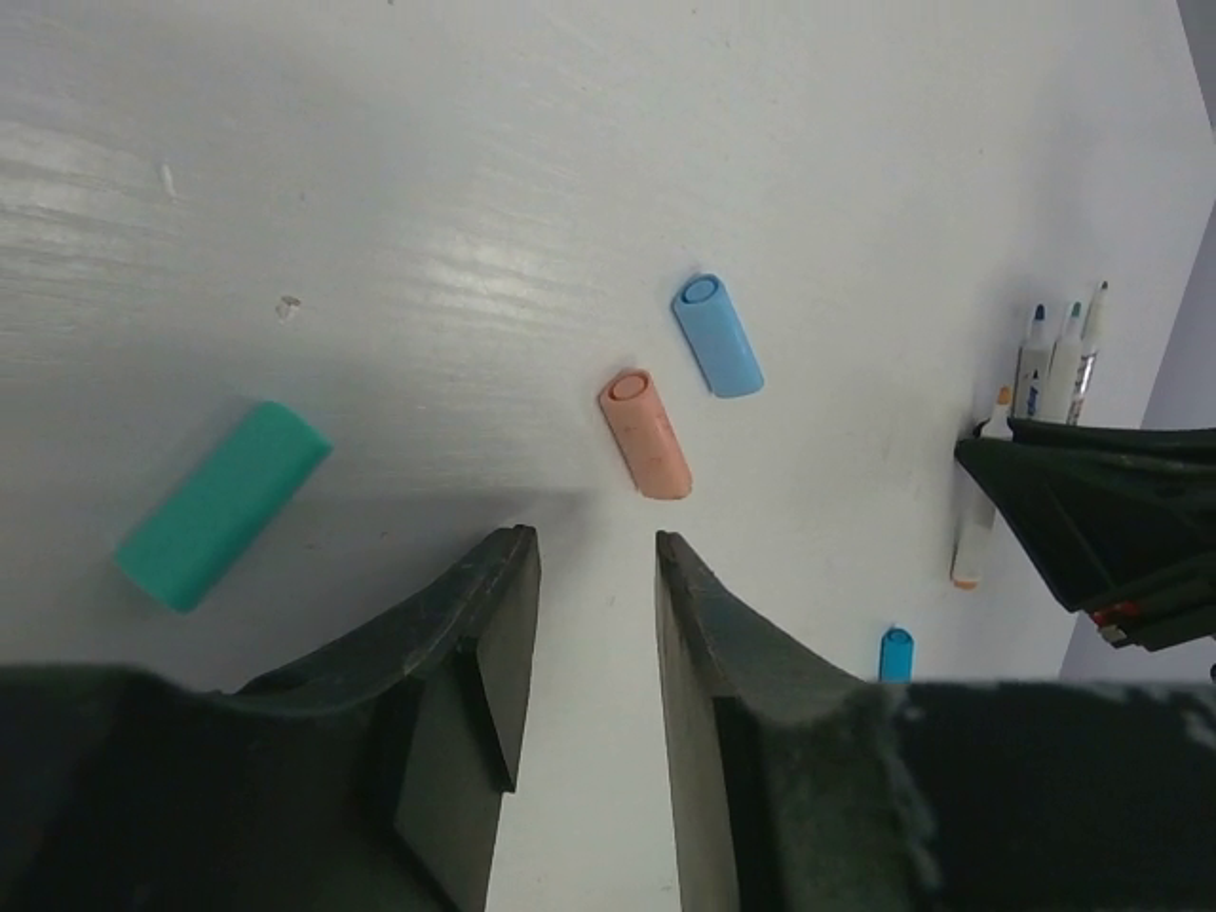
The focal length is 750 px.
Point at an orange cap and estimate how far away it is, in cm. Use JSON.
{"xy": [631, 403], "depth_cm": 15.6}
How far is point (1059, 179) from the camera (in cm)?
32.7
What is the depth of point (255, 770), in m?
0.05
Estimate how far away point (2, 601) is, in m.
0.09
